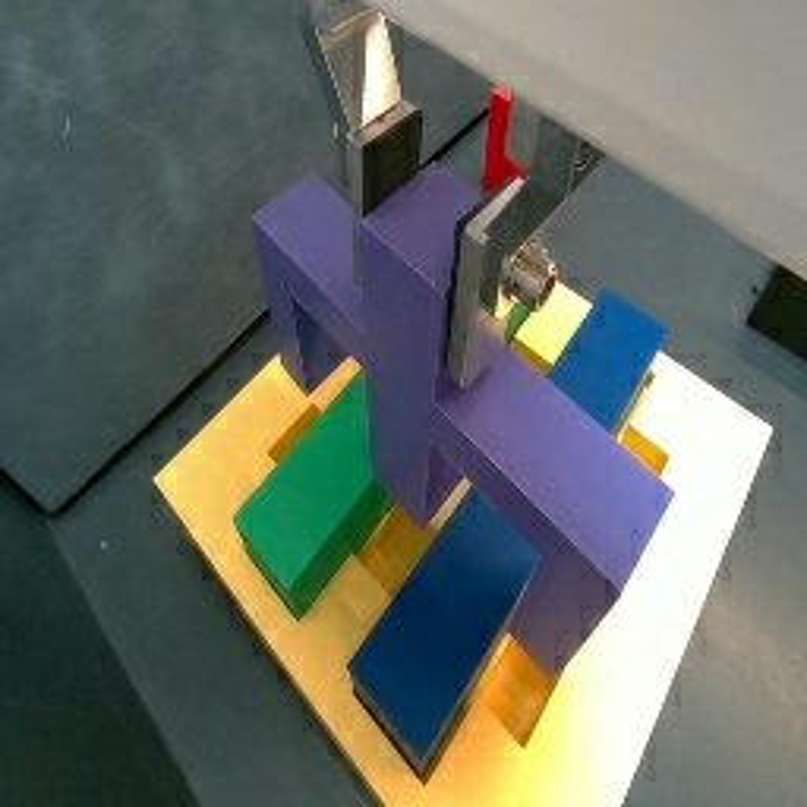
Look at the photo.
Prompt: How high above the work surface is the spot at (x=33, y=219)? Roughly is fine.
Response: 4 inches

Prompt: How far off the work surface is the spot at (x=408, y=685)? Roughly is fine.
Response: 3 inches

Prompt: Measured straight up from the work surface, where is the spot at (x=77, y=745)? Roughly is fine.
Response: 2 inches

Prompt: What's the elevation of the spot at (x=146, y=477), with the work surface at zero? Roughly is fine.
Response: 0 inches

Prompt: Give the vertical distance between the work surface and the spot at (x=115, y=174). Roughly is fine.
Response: 4 inches

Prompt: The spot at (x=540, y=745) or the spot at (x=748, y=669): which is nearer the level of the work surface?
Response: the spot at (x=748, y=669)

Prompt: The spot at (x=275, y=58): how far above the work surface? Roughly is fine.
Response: 4 inches

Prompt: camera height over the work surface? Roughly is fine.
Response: 11 inches

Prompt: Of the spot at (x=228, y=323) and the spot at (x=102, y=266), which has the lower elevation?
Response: the spot at (x=228, y=323)

